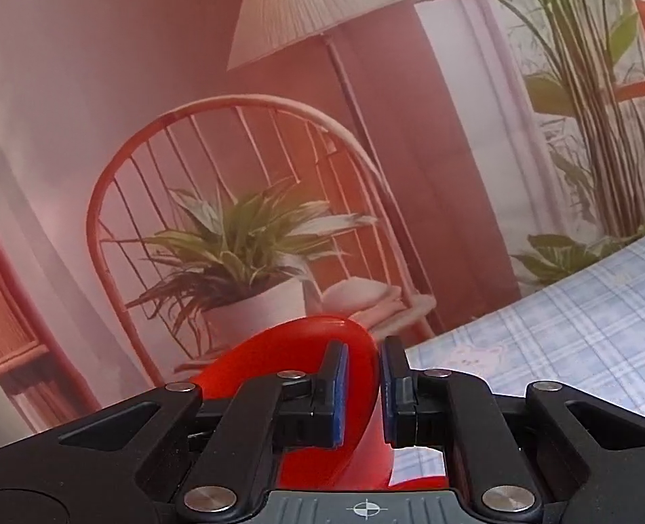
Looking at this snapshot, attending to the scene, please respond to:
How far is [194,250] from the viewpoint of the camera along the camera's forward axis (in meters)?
0.648

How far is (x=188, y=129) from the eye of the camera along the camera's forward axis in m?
0.590

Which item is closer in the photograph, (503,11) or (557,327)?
(557,327)

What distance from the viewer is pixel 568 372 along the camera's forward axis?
1.167 ft

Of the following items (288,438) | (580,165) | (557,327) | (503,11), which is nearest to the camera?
(288,438)

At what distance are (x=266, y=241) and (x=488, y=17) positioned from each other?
0.390m

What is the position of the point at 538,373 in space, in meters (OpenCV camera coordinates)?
(0.170, 0.092, 0.373)

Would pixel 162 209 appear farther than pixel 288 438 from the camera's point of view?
Yes

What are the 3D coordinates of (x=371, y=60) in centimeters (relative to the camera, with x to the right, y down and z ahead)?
(5.4, -23.2, 55.3)

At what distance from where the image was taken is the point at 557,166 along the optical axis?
0.589 metres

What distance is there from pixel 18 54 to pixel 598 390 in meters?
0.760

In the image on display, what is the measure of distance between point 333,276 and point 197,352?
9.08 inches

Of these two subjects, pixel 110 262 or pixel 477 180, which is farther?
pixel 110 262

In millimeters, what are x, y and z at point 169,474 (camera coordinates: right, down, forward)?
(-25, 34, 74)

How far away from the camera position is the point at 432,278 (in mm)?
659

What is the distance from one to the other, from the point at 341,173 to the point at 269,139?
96 millimetres

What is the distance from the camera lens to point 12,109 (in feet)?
1.928

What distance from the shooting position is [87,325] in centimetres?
70.1

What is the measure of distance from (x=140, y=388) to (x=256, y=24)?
553 millimetres

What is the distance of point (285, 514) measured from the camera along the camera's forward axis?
5.7 centimetres

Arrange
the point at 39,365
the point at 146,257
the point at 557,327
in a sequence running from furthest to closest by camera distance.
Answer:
the point at 39,365, the point at 146,257, the point at 557,327

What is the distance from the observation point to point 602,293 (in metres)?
0.423

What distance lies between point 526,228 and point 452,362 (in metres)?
0.264
